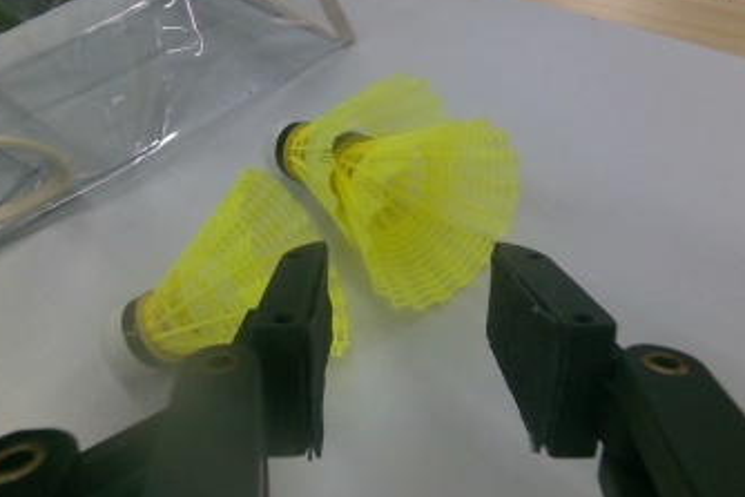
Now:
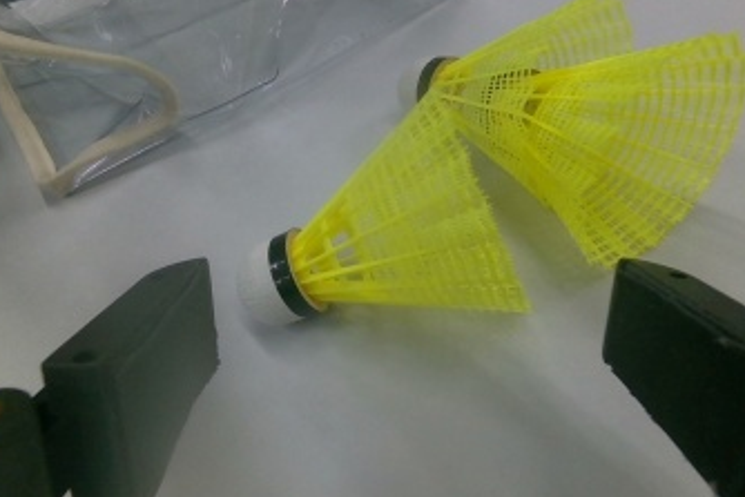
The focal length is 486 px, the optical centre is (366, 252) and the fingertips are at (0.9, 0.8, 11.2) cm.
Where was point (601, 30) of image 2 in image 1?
[416, 101]
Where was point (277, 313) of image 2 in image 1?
[136, 368]
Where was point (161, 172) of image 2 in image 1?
[57, 234]
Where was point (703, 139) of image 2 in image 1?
[498, 193]
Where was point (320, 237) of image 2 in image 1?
[162, 300]
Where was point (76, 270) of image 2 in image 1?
out of view
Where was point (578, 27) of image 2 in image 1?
[398, 99]
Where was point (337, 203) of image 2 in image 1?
[177, 269]
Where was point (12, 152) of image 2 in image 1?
out of view
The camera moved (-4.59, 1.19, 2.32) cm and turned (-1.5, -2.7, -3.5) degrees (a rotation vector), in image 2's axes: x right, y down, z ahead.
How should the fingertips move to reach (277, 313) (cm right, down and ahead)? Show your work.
Match in image 1: (136, 368)
Lens distortion: small
With the camera's turn undone = (136, 368) rotated by (1.5, 2.7, 3.5) degrees = (159, 339)
Disparity in x = 159 - 277 = -118 px
Pixels from centre = 159 - 366 = -207 px
Depth = (focal length * move right - pixels from centre * move ahead) / disparity = (486 * (-4.59) - (-207) * 2.32) / (-118) = (-2230.74 - (-480.24)) / (-118) = -1750.5 / (-118) = 14.8 cm
Right of the camera = (x - centre x) * depth / focal length = (277 - 366) * 14.8 / 486 = -2.7 cm
Down from the camera = (y - centre y) * depth / focal length = (313 - 252) * 14.8 / 486 = 1.9 cm
From the fingertips = (right, down, depth) - fingertips = (-2.7, 1.9, 14.8) - (0.9, 0.8, 11.2) = (-3.6, 1.1, 3.6) cm
Between the fingers? no
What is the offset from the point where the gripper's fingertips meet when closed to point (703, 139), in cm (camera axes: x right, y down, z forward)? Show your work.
Match in image 1: (498, 193)
Lens distortion: small
With the camera's turn undone = (498, 193) rotated by (1.5, 2.7, 3.5) degrees = (527, 188)
Disparity in x = 527 - 703 = -176 px
Pixels from centre = 527 - 366 = 161 px
Depth = (focal length * move right - pixels from centre * move ahead) / disparity = (486 * (-4.59) - 161 * 2.32) / (-176) = (-2230.74 - 373.52) / (-176) = -2604.26 / (-176) = 14.8 cm
Right of the camera = (x - centre x) * depth / focal length = (703 - 366) * 14.8 / 486 = 10.3 cm
Down from the camera = (y - centre y) * depth / focal length = (139 - 252) * 14.8 / 486 = -3.4 cm
From the fingertips = (right, down, depth) - fingertips = (10.3, -3.4, 14.8) - (0.9, 0.8, 11.2) = (9.4, -4.2, 3.6) cm
Between the fingers? no
